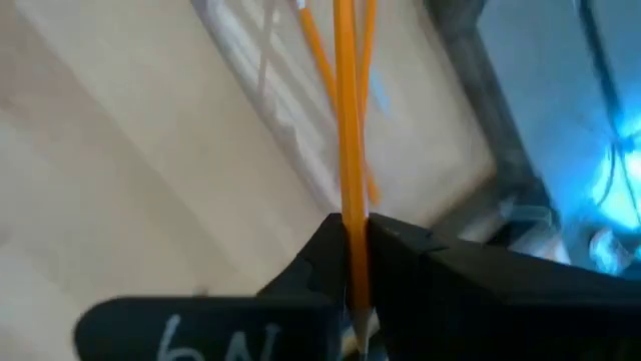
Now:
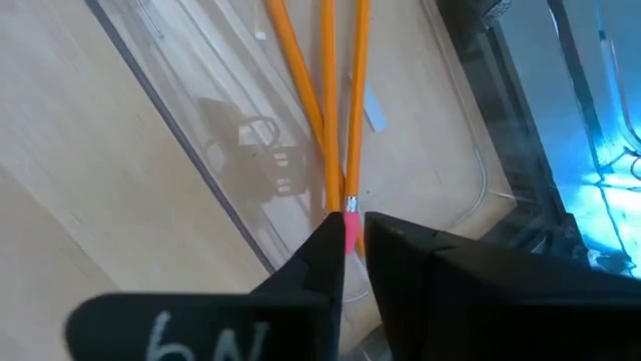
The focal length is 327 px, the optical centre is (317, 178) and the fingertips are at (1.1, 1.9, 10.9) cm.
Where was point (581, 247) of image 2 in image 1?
[552, 212]
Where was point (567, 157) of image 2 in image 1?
[540, 129]
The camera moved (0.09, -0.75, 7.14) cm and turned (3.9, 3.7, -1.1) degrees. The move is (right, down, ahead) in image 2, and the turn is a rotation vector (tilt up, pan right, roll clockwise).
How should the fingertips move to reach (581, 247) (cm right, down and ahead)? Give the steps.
In image 1: (552, 212)
Lens distortion: small
Without the rotation = (552, 212) rotated by (-3.9, -3.7, 1.1) degrees = (523, 237)
Parallax in x = 523 − 581 = -58 px
Pixels from centre = 523 − 317 = 206 px
Depth = (focal length × move right − pixels from centre × move ahead) ÷ parallax = (327 × 0.09 − 206 × 7.14) ÷ (-58) = (29.43 − 1470.84) ÷ (-58) = -1441.41 ÷ (-58) = 24.9 cm
Right of the camera ≈ 20.4 cm
Down from the camera ≈ 5.3 cm
From the fingertips = (right, down, depth) − fingertips = (20.4, 5.3, 24.9) − (1.1, 1.9, 10.9) = (19.3, 3.4, 14.0) cm
Is that point where the fingertips would close? no
